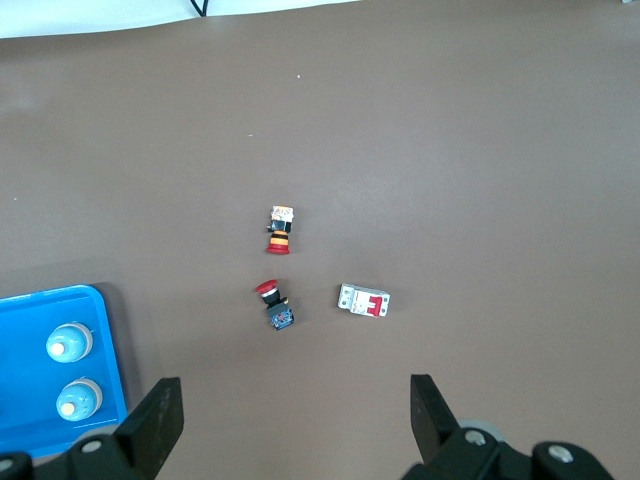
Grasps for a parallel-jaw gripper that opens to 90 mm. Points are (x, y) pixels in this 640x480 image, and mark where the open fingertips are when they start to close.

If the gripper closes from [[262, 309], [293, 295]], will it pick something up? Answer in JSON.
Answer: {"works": true}

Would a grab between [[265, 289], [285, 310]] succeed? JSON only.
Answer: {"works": false, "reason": "too_narrow"}

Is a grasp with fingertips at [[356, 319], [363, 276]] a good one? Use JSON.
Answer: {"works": true}

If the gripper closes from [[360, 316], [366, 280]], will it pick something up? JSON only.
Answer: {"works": true}

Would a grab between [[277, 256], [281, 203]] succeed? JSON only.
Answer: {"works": true}

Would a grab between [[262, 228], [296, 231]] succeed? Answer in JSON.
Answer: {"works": true}

